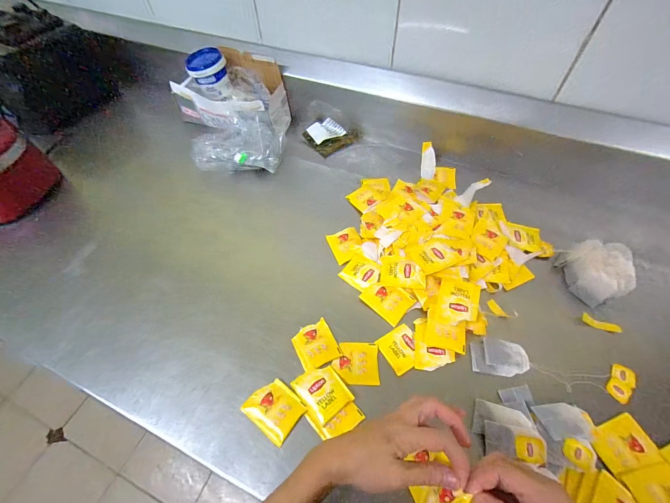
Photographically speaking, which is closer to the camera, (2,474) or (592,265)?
(592,265)

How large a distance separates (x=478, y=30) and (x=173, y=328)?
2.394ft

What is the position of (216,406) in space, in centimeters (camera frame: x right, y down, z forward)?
(-15.7, 20.5, 40.8)

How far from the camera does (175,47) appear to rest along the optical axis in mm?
763

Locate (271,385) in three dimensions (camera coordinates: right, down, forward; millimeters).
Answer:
(-87, 183, 418)

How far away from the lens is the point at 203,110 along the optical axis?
70.8 cm

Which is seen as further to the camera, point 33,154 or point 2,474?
point 2,474

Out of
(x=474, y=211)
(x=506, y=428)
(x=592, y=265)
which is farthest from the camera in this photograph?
(x=474, y=211)

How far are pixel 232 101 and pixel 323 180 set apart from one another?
261 mm

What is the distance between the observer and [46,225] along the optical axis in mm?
649

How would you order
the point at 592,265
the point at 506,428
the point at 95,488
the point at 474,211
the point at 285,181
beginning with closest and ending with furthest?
the point at 506,428 < the point at 592,265 < the point at 474,211 < the point at 285,181 < the point at 95,488

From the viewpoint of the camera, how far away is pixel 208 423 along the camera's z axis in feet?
1.304

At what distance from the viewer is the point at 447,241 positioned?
52.2 cm

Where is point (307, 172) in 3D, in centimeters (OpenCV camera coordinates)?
(-6.0, -17.2, 66.7)

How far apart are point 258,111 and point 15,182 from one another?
0.485m

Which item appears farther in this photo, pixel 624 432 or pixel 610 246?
pixel 610 246

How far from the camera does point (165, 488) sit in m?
1.074

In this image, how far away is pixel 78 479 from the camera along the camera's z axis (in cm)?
107.8

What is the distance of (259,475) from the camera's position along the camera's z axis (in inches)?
14.29

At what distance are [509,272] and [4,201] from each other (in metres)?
0.944

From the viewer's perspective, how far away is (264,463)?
14.56 inches

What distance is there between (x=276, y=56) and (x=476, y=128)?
0.462 meters

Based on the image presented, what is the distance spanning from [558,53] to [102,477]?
1.709 m
